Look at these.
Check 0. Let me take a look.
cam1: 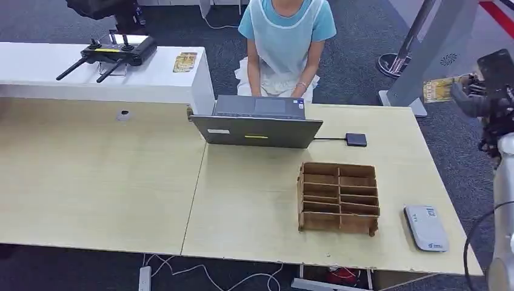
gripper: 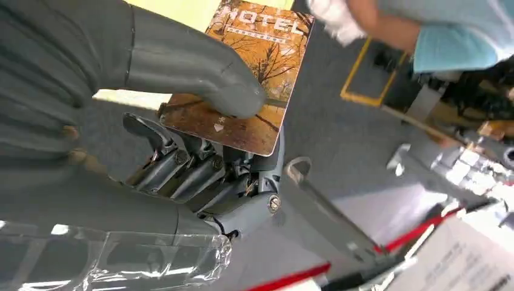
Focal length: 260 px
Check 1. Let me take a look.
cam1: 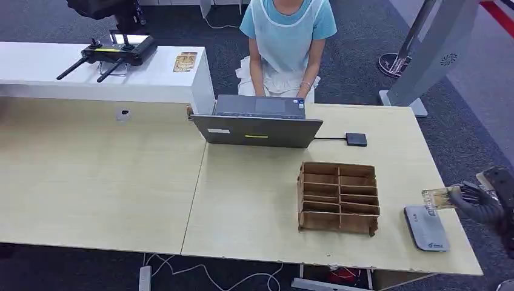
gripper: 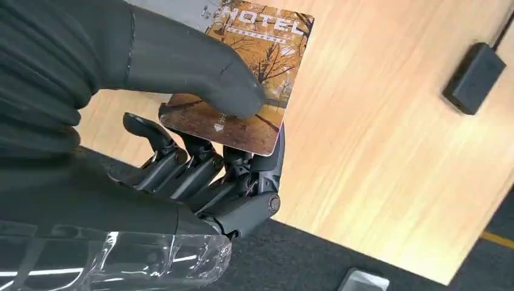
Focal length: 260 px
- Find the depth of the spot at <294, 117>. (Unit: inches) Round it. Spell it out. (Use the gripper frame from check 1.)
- Ten inches.
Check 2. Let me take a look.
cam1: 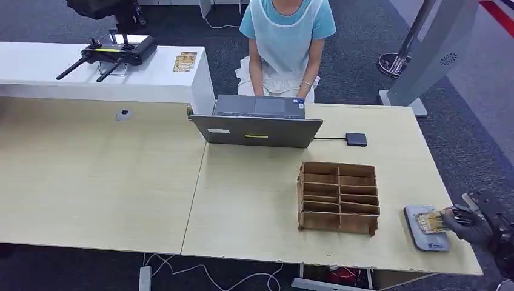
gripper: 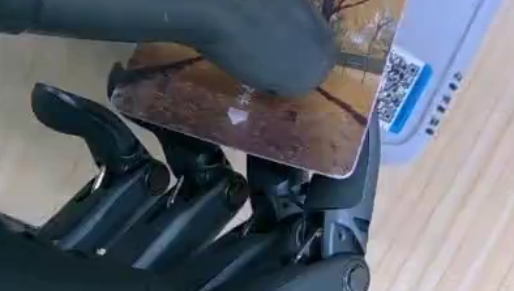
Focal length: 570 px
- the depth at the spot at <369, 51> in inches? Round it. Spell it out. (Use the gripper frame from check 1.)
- Eleven inches.
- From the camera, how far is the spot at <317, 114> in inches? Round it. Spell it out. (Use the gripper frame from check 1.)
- Eleven inches.
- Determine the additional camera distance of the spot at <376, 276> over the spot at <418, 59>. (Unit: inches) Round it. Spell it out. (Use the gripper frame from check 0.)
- Ten inches.
